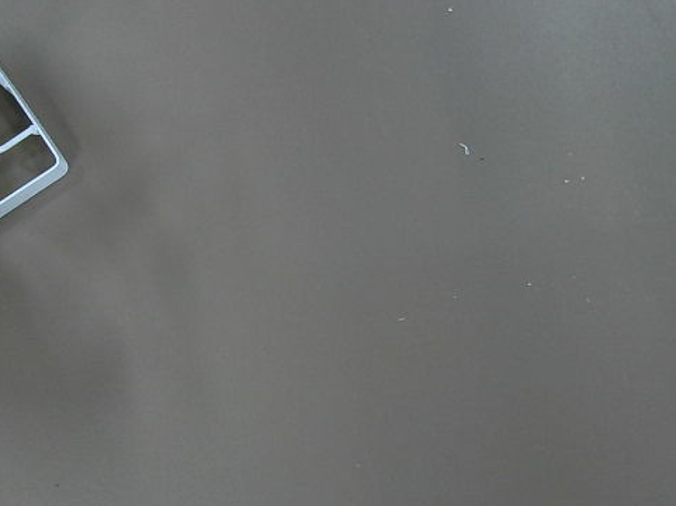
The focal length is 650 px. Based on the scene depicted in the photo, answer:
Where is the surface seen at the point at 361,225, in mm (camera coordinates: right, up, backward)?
(14, 16, -372)

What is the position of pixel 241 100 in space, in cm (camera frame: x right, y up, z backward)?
(-5.7, 8.9, -37.9)

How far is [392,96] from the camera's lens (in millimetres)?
384

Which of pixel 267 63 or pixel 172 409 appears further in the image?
pixel 267 63

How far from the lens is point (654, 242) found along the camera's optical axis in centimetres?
37.9

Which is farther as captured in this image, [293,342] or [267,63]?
[267,63]

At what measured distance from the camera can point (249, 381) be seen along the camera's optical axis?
1.167 feet

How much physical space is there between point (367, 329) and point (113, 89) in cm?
20.2

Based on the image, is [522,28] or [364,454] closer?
[364,454]

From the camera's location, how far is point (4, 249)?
0.36 m

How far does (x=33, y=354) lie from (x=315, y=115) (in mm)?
206

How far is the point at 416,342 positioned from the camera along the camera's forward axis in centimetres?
36.3

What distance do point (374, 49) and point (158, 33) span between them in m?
0.13

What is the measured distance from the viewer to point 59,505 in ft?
1.12

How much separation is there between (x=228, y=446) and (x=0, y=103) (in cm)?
23.4

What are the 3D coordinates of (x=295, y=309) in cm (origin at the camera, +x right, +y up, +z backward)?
(-2.3, -3.2, -36.3)

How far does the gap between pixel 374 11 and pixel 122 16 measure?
150mm

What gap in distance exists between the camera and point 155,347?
0.36 metres

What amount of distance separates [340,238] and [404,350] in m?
0.07

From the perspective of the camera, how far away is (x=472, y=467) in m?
0.35

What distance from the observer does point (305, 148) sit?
37.7 cm
